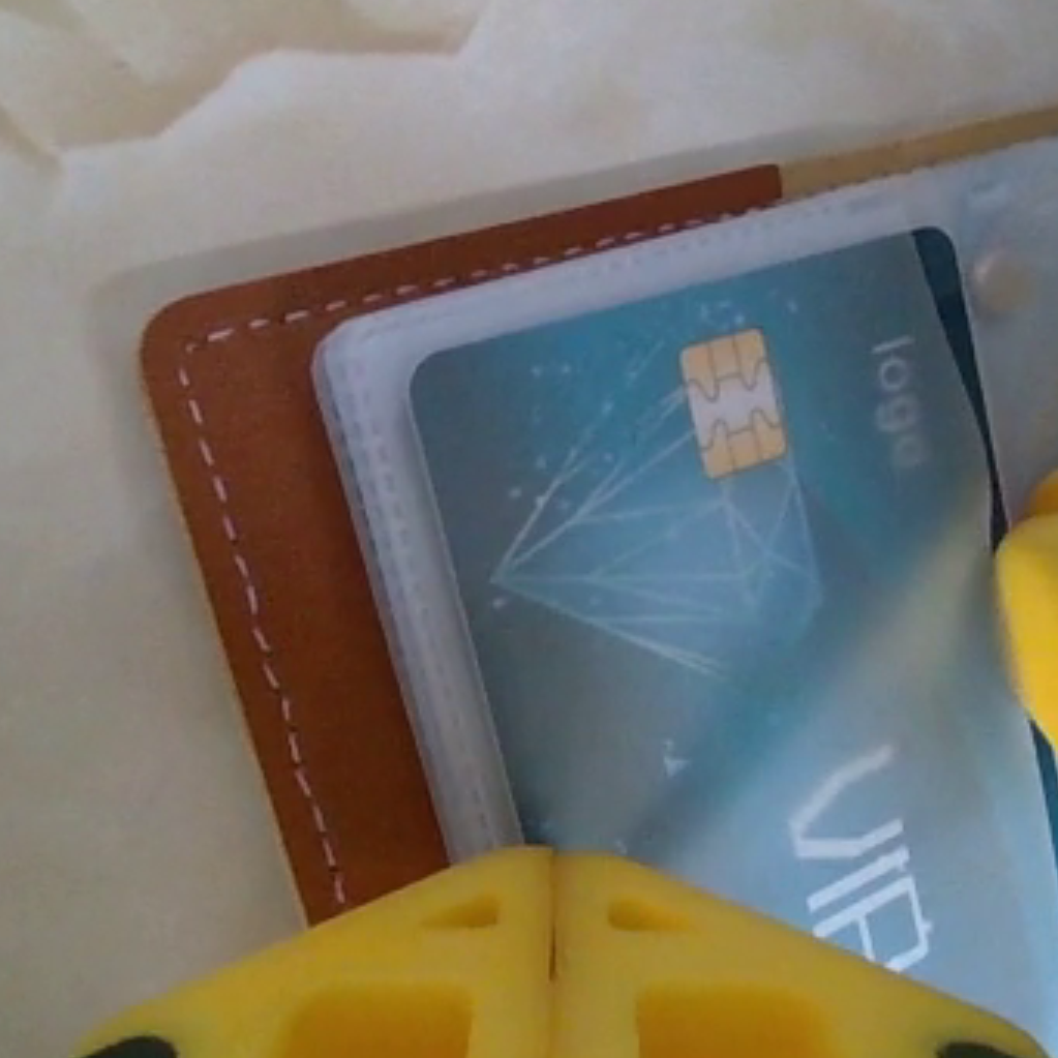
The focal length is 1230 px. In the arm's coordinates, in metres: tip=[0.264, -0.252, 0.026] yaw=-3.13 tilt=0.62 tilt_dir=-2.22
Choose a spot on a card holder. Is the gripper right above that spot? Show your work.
Card holder: pixel (274, 553)
Going straight down, the gripper lands at: (492, 865)
Error right in the picture ≈ -0.020 m
Error up in the picture ≈ 0.027 m
Picture right, in the arm's axes = (cos(yaw), sin(yaw)) = (cos(-3.13), sin(-3.13)) = (-1.000, -0.012)
Picture up, in the arm's axes = (-sin(yaw), cos(yaw)) = (0.012, -1.000)
Move = error right × picture right + error up × picture up = -0.020 × (-1.000, -0.012) + 0.027 × (0.012, -1.000) = (0.020, -0.027) m
Goal = tip + move = (0.264, -0.252) + (0.020, -0.027) = (0.284, -0.279) m
Distance to move = √(0.020² + (-0.027)²) = 0.034 m
Lined up (within 0.02 m)? 0.034 ≥ 0.02, so no
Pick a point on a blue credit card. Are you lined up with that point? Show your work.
Blue credit card: pixel (659, 522)
Going straight down, the gripper lands at: (492, 865)
Error right in the picture ≈ 0.009 m
Error up in the picture ≈ 0.030 m
Picture right, in the arm's axes = (cos(yaw), sin(yaw)) = (cos(-3.13), sin(-3.13)) = (-1.000, -0.012)
Picture up, in the arm's axes = (-sin(yaw), cos(yaw)) = (0.012, -1.000)
Move = error right × picture right + error up × picture up = 0.009 × (-1.000, -0.012) + 0.030 × (0.012, -1.000) = (-0.009, -0.030) m
Goal = tip + move = (0.264, -0.252) + (-0.009, -0.030) = (0.255, -0.282) m
Distance to move = √((-0.009)² + (-0.030)²) = 0.031 m
Lined up (within 0.02 m)? 0.031 ≥ 0.02, so no
